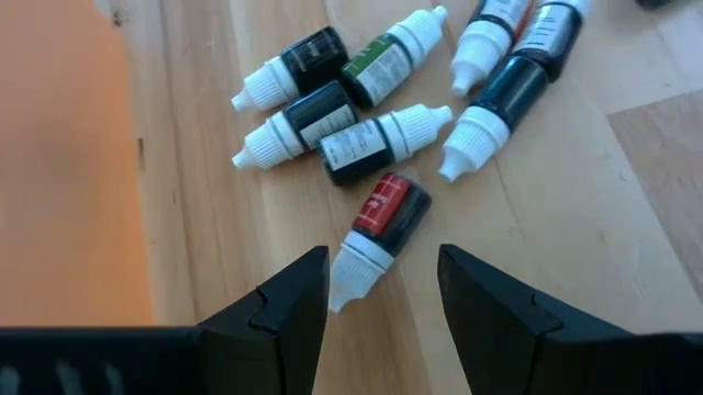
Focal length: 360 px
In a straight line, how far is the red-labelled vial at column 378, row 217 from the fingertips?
around 1.4 centimetres

